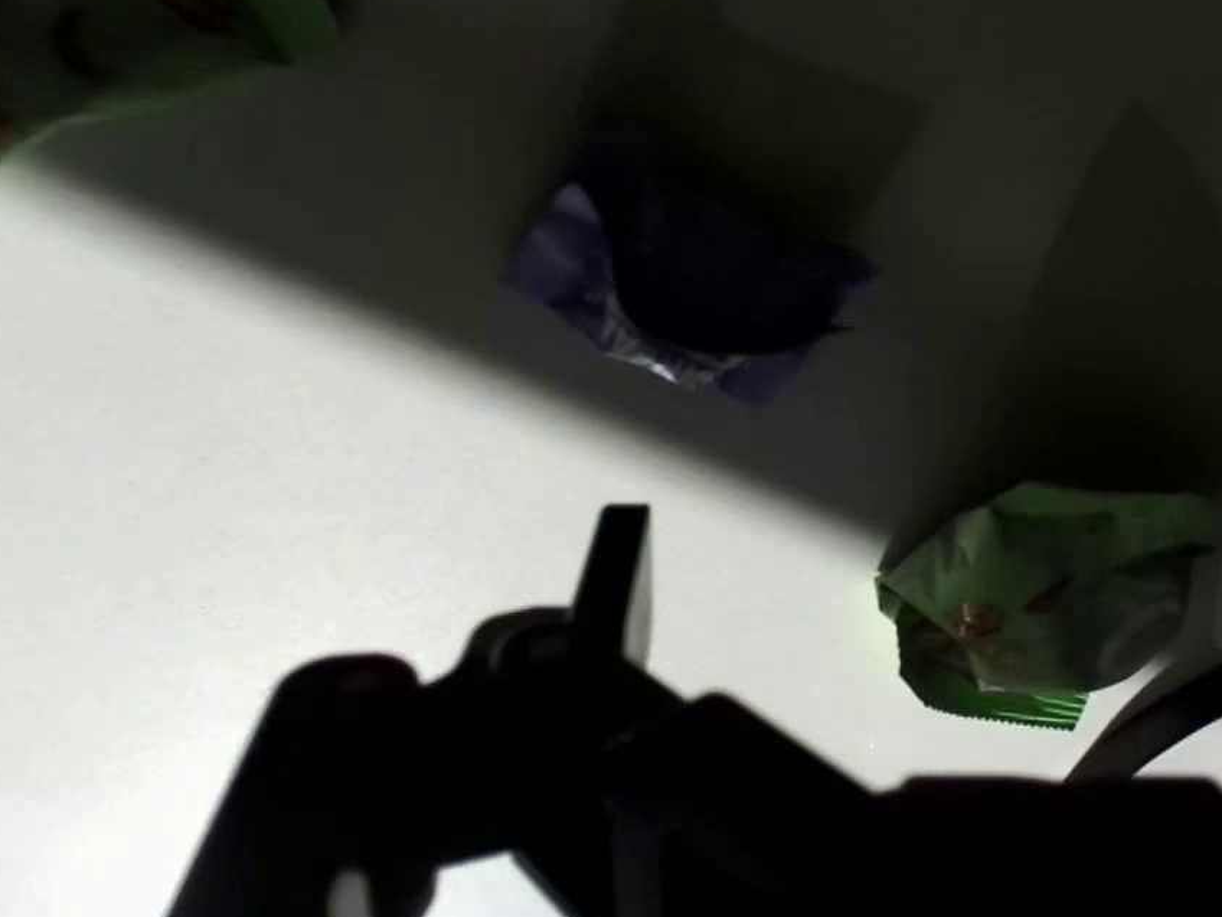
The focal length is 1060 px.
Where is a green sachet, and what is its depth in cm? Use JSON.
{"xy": [1032, 601], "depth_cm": 24.8}
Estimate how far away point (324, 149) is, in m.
0.207
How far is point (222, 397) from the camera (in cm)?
23.3
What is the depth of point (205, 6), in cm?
18.4
